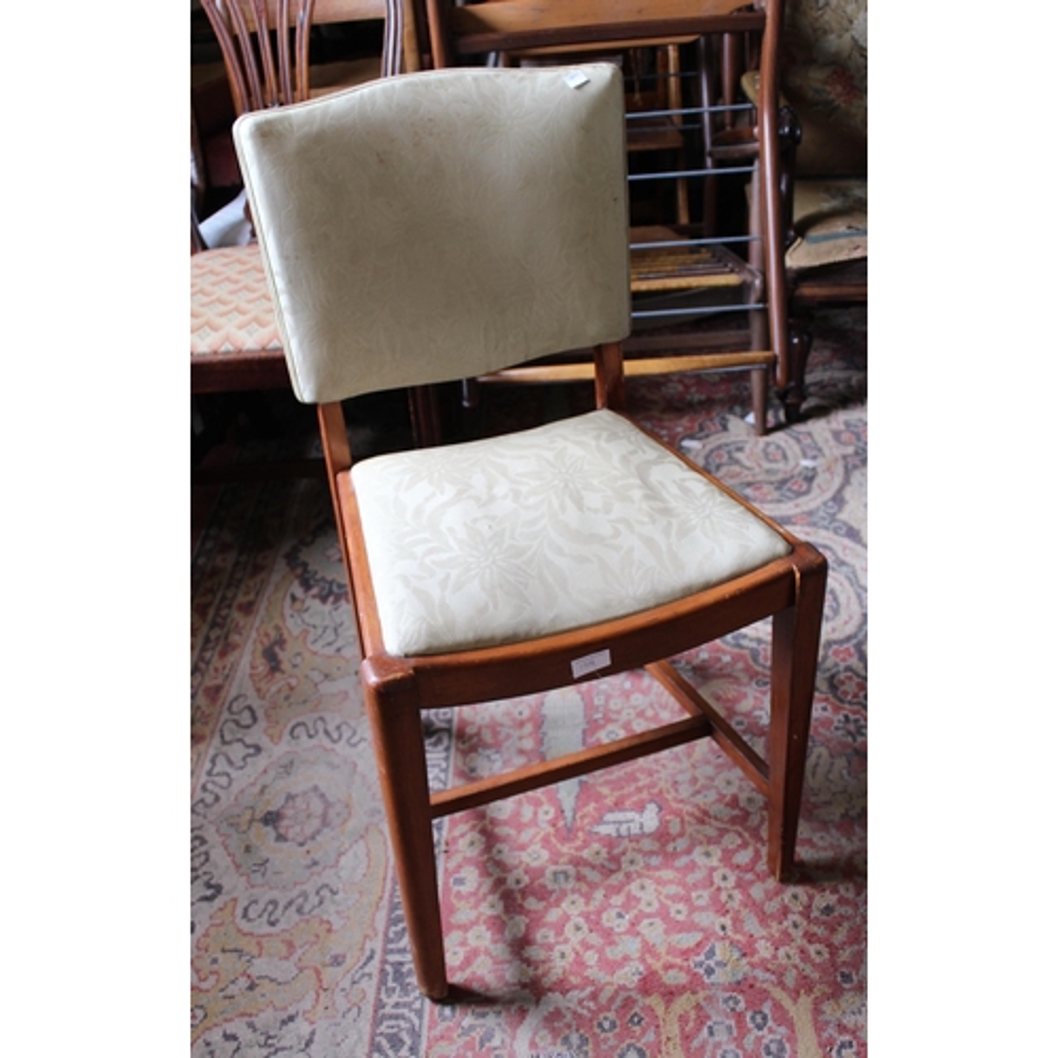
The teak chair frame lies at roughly 145 centimeters from the camera.
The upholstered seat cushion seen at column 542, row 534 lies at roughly 155 centimeters from the camera.
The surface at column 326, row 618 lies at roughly 224 centimeters from the camera.
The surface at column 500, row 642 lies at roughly 146 centimeters from the camera.
